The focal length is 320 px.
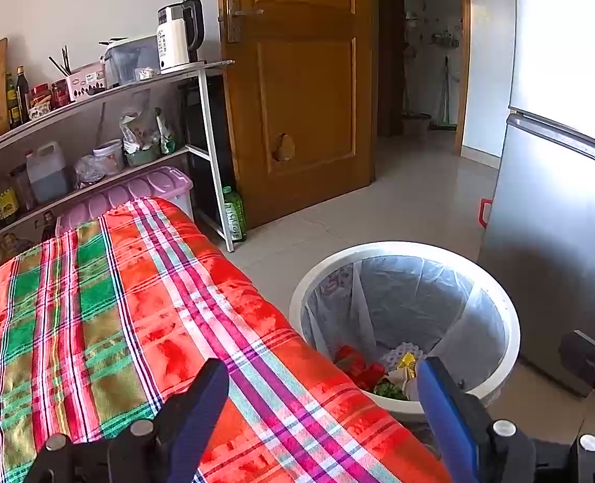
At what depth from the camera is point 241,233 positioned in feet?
4.294

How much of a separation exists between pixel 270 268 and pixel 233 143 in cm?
51.2

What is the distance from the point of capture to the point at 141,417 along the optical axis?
0.570 ft

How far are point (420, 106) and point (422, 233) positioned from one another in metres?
2.355

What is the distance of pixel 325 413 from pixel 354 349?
9.19 inches

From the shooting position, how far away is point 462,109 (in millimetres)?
2147

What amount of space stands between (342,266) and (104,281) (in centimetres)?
28.0

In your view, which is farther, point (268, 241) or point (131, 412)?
point (268, 241)

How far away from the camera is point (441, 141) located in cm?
272.7

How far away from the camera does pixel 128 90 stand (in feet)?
2.762

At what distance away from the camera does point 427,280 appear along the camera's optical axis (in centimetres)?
39.9

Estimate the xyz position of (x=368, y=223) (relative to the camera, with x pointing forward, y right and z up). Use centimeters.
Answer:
(141.3, 31.2, 8.1)

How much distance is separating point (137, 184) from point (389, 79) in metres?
2.393

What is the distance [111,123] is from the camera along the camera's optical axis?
115.9cm

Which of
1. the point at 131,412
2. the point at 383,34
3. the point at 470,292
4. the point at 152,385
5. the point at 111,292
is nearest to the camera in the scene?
the point at 131,412

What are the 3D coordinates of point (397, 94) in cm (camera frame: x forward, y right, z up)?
(272.4, 90.1, 141.0)

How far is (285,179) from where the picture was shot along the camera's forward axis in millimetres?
1420

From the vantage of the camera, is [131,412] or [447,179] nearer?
[131,412]

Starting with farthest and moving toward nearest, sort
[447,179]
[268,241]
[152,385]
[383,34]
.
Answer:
[383,34]
[447,179]
[268,241]
[152,385]

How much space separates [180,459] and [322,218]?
1.425 meters

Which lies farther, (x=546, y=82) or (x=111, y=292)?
(x=546, y=82)

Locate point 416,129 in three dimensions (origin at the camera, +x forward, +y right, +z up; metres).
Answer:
(2.970, 1.168, 1.150)

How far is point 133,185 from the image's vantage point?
45.21 inches
